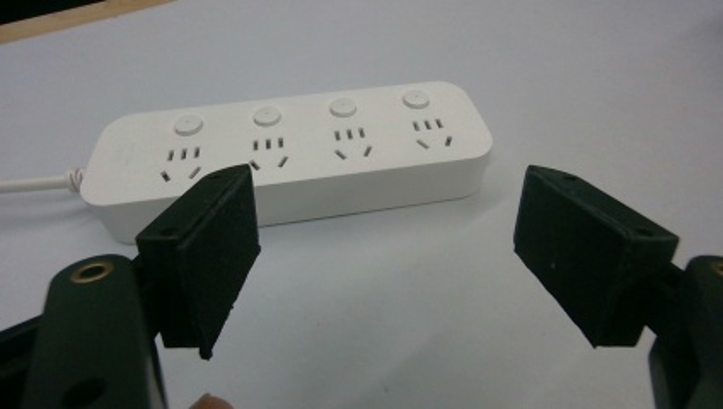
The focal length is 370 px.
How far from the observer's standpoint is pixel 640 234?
0.072 m

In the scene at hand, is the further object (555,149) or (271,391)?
(555,149)

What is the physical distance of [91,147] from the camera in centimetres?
23.5

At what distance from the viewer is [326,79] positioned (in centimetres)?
28.2

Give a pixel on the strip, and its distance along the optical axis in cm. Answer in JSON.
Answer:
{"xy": [290, 154], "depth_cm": 18.5}

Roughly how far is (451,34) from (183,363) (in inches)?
12.59

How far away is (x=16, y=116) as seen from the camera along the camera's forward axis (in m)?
0.255

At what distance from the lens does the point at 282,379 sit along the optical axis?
0.493ft

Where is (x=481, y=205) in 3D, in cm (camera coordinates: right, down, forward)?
(6.7, 0.0, 20.6)

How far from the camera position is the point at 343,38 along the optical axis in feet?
1.057

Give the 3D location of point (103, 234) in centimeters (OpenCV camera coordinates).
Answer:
(-13.5, 1.5, 19.2)

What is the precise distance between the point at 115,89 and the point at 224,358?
230 millimetres

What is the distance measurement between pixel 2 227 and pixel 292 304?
0.164m

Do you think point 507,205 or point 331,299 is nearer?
point 331,299

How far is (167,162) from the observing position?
18.0cm

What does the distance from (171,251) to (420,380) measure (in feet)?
0.386

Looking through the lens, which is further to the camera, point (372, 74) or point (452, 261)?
point (372, 74)

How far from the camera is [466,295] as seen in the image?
0.172m
